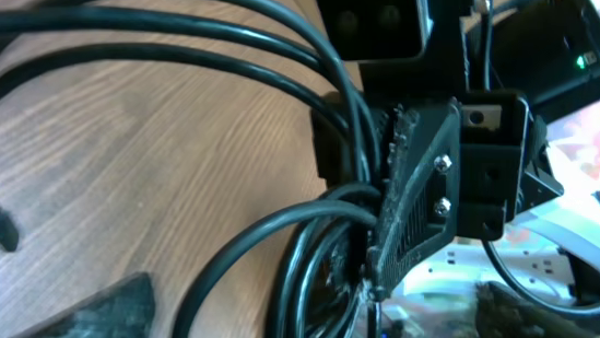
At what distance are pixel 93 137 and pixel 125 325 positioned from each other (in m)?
0.373

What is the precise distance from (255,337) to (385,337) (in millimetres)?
1358

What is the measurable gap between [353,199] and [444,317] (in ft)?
5.361

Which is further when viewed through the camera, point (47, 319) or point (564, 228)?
point (47, 319)

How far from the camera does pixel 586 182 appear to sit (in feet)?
0.927

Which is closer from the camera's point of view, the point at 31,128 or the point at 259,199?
the point at 31,128

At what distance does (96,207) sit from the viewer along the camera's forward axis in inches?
14.85

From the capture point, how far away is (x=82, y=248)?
355 millimetres

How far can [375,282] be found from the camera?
0.349ft

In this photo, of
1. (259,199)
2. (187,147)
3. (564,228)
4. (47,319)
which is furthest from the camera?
(259,199)

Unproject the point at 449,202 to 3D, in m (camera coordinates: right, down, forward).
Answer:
(0.066, 0.015, 0.152)

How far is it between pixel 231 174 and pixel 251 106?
0.457ft

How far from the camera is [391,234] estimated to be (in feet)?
0.374

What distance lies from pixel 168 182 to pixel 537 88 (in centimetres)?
39.3

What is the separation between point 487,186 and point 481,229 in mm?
20

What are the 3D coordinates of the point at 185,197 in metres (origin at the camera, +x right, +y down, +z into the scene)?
(-0.143, 0.036, 0.454)

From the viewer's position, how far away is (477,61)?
19.6cm

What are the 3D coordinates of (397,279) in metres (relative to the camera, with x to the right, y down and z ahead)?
(0.034, 0.039, 0.123)

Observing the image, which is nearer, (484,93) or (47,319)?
(484,93)

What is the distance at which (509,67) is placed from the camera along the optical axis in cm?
19.2

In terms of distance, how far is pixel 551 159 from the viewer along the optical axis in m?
0.266

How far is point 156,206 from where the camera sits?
1.389 feet

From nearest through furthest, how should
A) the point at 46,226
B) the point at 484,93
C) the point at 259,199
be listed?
the point at 484,93 → the point at 46,226 → the point at 259,199
